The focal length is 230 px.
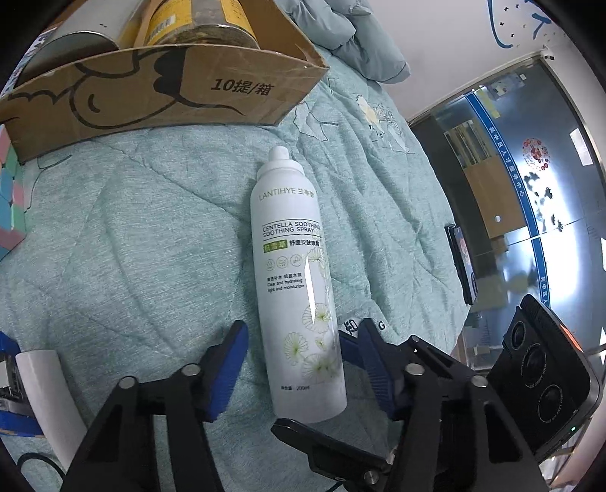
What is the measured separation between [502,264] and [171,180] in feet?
8.700

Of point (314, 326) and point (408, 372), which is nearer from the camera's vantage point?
point (408, 372)

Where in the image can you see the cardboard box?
(163, 95)

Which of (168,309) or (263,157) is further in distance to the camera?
(263,157)

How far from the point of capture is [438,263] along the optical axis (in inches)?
12.57

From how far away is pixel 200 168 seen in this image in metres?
0.134

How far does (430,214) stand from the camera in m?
0.352

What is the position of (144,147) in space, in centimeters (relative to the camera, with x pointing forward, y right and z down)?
(11.2, -10.3, -7.5)

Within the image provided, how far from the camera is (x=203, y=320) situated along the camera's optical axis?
115 mm

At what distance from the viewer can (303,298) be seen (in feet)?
0.390

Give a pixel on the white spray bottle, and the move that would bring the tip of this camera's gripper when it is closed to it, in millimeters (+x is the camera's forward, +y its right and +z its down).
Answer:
(299, 287), offset (-11, -1, -22)

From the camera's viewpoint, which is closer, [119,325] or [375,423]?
[119,325]

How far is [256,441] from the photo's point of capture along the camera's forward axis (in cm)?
11.0

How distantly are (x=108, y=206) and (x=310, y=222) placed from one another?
11.9 centimetres

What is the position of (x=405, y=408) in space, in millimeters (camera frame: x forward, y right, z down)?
(61, 35, 49)

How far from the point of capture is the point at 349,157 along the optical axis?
242 millimetres

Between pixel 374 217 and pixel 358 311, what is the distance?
10.2 cm

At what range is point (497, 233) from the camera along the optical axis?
1.700 metres

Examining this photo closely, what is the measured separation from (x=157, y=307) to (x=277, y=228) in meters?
0.077
